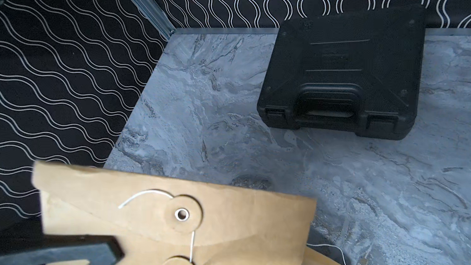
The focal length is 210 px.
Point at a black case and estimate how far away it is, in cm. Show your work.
Position in the image: (343, 77)
Opposite edges: (270, 59), (420, 73)
Apparent span = √((420 − 270)² + (73 − 59)²) = 151 px
True span ≈ 23.1 cm
Distance = focal length × true span / apparent span = 210 × 23.1 / 151 = 32.1 cm
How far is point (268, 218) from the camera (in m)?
0.139
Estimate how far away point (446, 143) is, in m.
0.307
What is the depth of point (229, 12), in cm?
54.7
